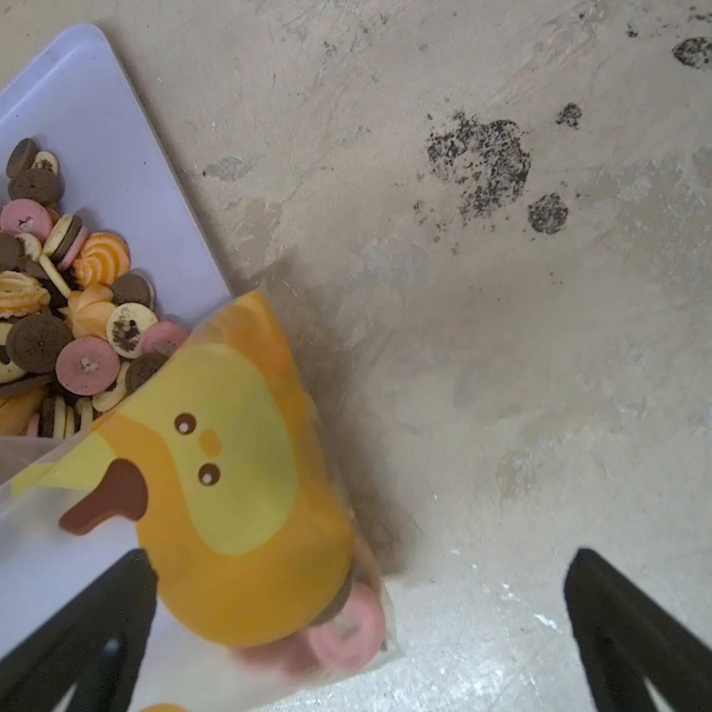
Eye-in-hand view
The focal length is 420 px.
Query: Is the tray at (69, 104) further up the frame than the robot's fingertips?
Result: Yes.
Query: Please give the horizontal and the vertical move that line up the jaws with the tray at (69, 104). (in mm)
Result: 214 mm to the left / 90 mm up.
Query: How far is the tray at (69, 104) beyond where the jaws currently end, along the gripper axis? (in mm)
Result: Roughly 282 mm.
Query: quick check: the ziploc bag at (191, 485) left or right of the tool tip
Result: Left.
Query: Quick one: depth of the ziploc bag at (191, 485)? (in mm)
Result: Roughly 162 mm.
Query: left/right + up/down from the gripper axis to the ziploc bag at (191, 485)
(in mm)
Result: 65 mm to the left / 33 mm down.
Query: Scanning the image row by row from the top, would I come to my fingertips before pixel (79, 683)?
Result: Yes.
